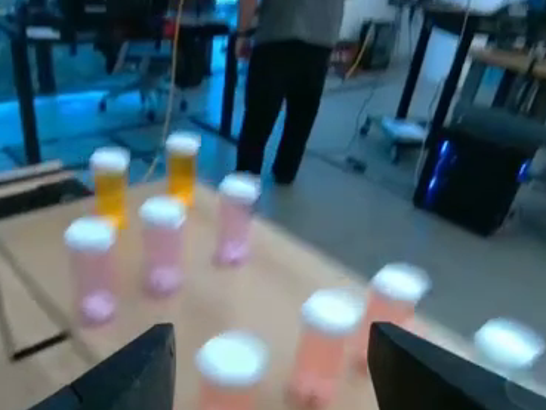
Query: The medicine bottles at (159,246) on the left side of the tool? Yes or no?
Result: yes
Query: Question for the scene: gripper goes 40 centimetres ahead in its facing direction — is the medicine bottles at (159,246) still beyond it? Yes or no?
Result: no
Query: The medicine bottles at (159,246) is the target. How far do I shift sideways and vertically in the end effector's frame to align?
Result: 5.9 centimetres to the left; 4.5 centimetres down
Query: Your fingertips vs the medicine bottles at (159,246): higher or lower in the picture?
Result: lower
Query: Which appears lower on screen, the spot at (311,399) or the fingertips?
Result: the spot at (311,399)
